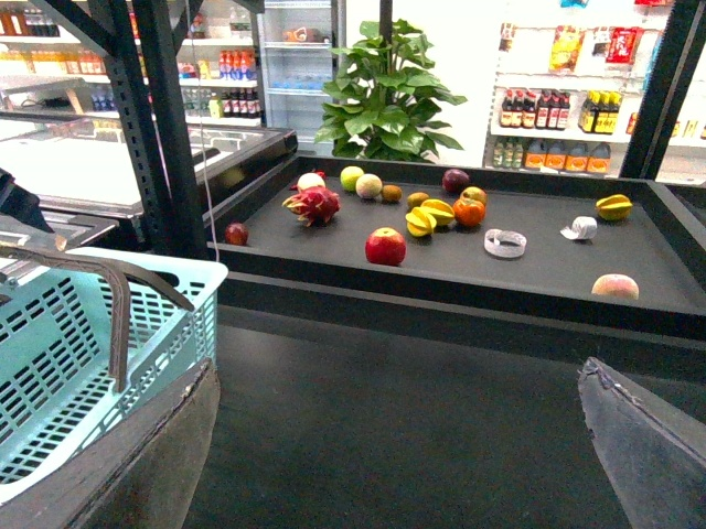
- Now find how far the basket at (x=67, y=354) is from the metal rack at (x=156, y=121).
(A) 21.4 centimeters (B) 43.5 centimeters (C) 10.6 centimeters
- (B) 43.5 centimeters
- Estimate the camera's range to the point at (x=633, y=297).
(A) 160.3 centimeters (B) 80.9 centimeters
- (B) 80.9 centimeters
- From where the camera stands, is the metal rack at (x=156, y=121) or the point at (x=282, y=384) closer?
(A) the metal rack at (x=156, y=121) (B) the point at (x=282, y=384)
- (B) the point at (x=282, y=384)
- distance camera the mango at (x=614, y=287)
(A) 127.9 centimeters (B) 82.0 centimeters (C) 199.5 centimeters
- (B) 82.0 centimeters
